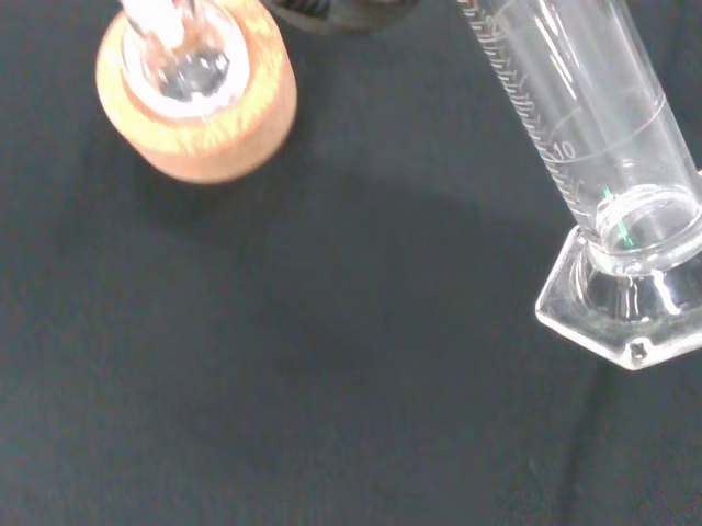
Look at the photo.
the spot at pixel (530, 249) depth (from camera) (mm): 280
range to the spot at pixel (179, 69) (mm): 264
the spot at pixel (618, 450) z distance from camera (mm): 257
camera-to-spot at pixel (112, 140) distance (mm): 308
